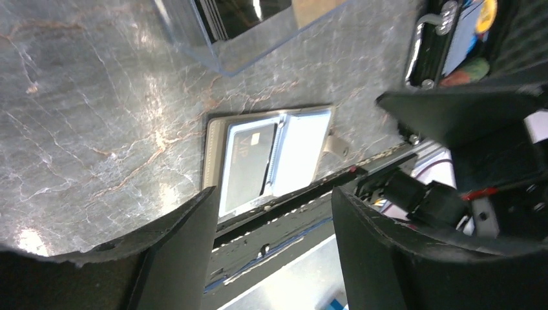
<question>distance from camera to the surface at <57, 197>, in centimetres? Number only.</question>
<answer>18.0</answer>
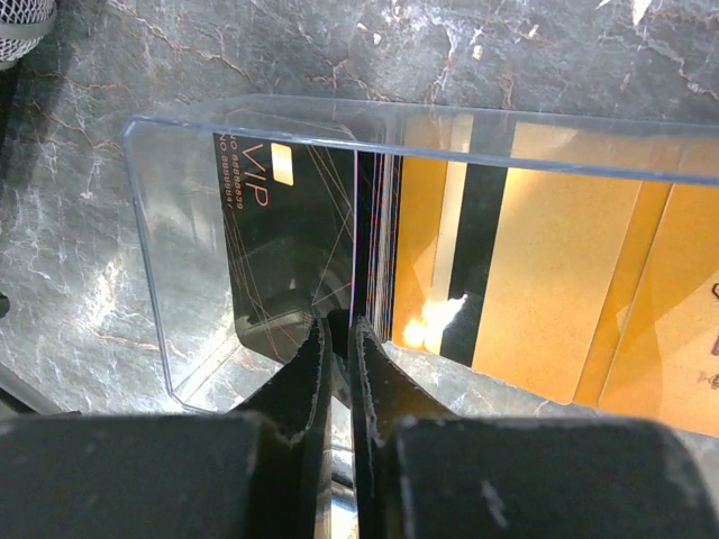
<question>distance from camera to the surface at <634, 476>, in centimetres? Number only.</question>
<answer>3.1</answer>
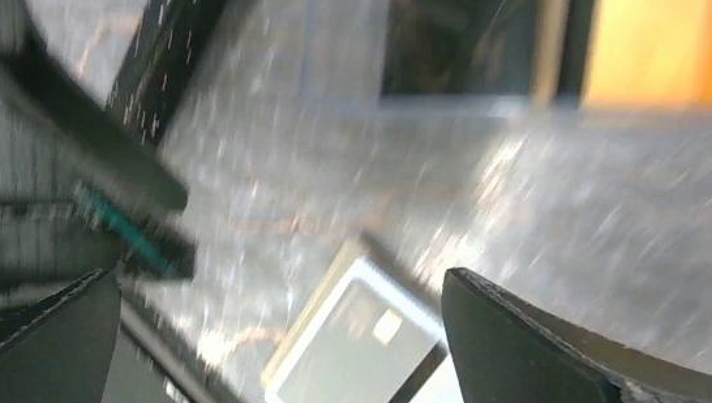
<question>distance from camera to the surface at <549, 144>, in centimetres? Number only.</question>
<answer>23.8</answer>
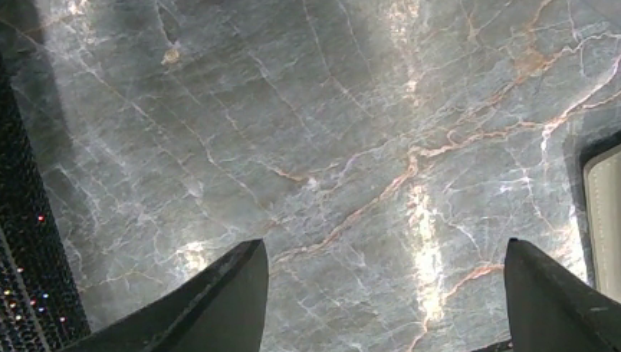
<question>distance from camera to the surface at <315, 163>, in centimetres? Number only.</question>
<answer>19.5</answer>
